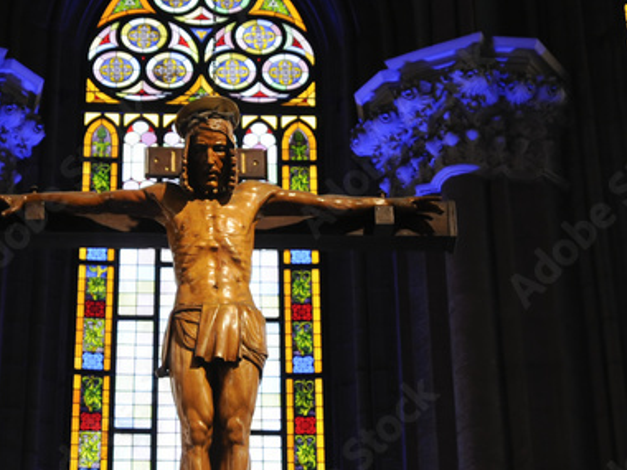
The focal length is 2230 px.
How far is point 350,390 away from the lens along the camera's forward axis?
1921 cm

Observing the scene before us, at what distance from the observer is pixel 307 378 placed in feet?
64.0

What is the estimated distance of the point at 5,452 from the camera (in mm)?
18510

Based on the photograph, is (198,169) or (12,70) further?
(12,70)

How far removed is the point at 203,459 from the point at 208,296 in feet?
2.62

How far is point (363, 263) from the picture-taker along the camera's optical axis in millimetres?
19755

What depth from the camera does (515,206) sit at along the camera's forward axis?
1889 cm

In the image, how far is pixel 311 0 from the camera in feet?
71.1

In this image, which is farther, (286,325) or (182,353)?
(286,325)

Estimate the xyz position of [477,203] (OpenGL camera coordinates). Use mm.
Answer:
(1379, 265, -18816)

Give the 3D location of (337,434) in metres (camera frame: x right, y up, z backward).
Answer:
(0.20, -1.70, -19.07)

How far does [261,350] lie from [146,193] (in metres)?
1.10

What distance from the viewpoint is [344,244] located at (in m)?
11.2

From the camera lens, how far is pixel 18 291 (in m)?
19.4

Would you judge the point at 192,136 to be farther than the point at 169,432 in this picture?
No

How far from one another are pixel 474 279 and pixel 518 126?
165 centimetres

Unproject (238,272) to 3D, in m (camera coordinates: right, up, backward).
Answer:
(-0.36, -0.18, -10.60)

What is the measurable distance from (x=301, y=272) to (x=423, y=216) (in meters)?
8.96

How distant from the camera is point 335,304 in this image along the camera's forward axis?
781 inches

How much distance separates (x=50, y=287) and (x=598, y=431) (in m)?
4.95

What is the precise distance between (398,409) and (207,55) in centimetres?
453
